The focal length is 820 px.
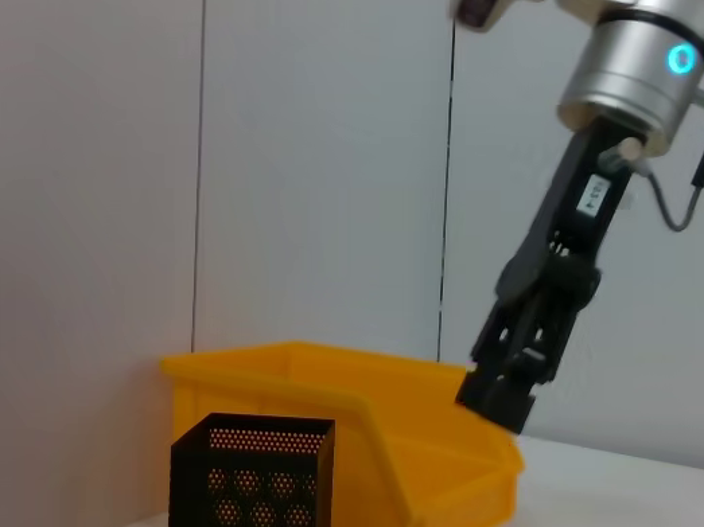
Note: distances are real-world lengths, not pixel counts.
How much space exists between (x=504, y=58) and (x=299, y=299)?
382 millimetres

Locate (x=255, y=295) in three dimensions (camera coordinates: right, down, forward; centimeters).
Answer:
(-8.1, 2.7, 69.0)

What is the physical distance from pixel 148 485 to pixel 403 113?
0.463 meters

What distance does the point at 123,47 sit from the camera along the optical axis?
558 mm

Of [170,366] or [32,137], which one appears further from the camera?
[170,366]

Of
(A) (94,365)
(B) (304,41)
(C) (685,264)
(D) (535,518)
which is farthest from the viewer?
(C) (685,264)

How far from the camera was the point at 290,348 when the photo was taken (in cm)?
68.0

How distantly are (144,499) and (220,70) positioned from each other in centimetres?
32.6

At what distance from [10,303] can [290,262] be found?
0.272m

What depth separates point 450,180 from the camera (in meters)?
0.951

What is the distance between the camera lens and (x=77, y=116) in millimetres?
531

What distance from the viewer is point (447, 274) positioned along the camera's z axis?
3.139 feet

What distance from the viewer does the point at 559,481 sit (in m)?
0.736

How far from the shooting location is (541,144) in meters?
0.896

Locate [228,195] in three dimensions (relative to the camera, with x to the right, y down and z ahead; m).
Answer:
(-0.098, -0.054, 0.655)

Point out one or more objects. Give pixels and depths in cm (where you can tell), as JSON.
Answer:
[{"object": "bin", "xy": [392, 426]}, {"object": "pen holder", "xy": [248, 495], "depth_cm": 39.3}]

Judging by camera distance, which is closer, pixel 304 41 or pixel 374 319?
pixel 304 41

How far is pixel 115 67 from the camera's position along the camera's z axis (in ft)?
1.817
